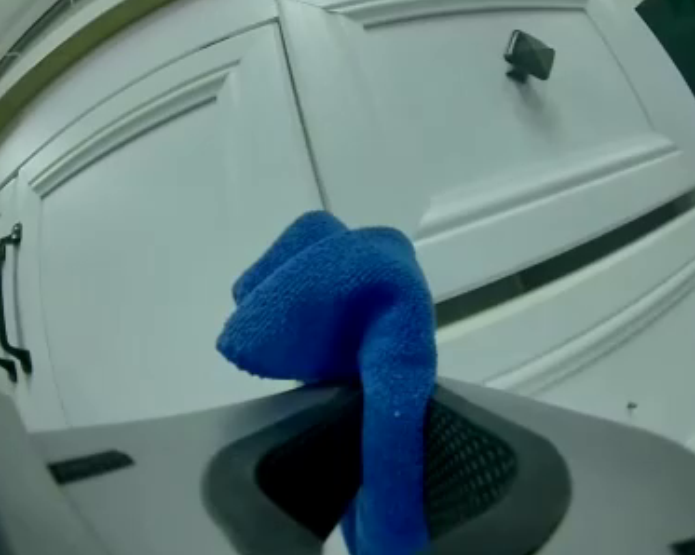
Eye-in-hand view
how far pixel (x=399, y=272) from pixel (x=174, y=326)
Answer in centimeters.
13.6 cm
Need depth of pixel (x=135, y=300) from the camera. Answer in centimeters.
15.8 cm
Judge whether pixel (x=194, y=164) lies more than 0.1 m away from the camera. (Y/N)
Y
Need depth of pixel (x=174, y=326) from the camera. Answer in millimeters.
153 mm
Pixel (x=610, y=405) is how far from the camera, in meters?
0.120 m
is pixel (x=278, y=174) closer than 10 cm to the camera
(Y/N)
N
